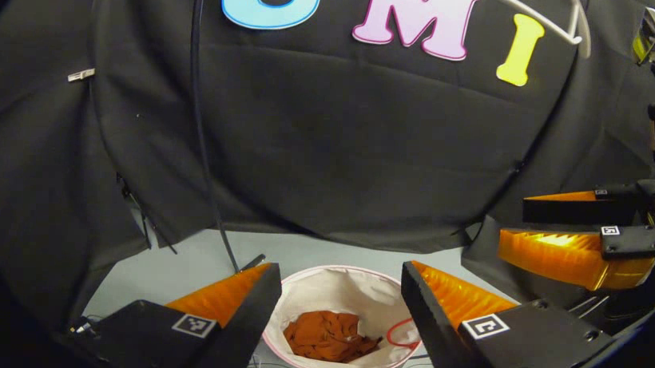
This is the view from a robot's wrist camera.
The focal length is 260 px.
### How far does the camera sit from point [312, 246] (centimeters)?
Maybe 125.1 centimeters.

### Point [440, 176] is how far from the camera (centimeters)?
88.6 centimeters from the camera.

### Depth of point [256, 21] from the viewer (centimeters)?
That's 53.7 centimeters.

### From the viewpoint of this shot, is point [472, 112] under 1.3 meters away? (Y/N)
Y.

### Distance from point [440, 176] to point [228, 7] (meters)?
Roughly 0.959 meters.

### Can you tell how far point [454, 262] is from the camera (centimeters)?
About 110.5 centimeters.

